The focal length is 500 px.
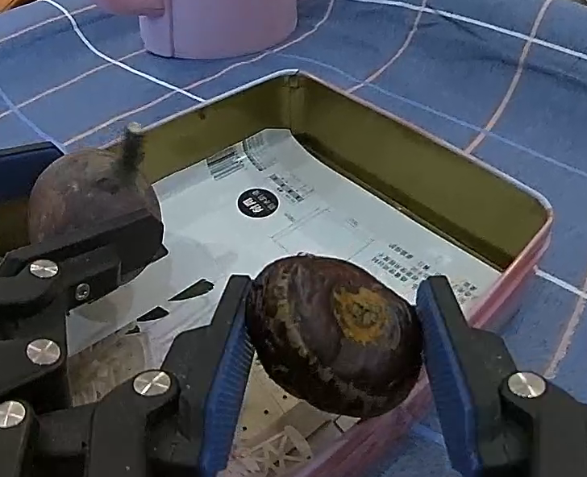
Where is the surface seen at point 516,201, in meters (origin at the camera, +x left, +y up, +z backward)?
(-0.084, 0.012, -0.173)

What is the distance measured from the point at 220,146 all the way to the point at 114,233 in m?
0.117

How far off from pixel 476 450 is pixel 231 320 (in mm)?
55

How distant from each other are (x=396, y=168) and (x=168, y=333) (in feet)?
0.401

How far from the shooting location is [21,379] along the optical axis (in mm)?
79

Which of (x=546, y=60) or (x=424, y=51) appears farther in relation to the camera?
(x=424, y=51)

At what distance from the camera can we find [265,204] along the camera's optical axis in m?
0.235

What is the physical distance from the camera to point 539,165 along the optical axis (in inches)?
10.05

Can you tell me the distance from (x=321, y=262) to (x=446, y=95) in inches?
9.38

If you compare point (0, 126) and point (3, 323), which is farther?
point (0, 126)

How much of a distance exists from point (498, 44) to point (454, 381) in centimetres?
29.5

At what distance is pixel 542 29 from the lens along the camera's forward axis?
29.1 centimetres

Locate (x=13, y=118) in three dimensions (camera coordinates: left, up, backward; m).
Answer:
(0.197, 0.076, -0.298)

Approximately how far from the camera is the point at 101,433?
0.228 feet

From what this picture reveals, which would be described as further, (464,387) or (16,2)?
(16,2)

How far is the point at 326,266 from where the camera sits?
11.1cm

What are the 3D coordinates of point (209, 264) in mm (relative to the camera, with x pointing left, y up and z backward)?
(36, -12, -209)

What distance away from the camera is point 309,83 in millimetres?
235

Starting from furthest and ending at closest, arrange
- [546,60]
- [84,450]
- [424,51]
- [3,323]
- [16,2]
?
[16,2] > [424,51] > [546,60] > [3,323] > [84,450]

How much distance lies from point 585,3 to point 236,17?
1.959m

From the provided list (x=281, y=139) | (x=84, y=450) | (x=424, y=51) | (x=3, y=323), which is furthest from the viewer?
(x=424, y=51)

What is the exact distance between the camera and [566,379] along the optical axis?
0.532 feet

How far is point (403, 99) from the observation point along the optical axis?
1.012 ft
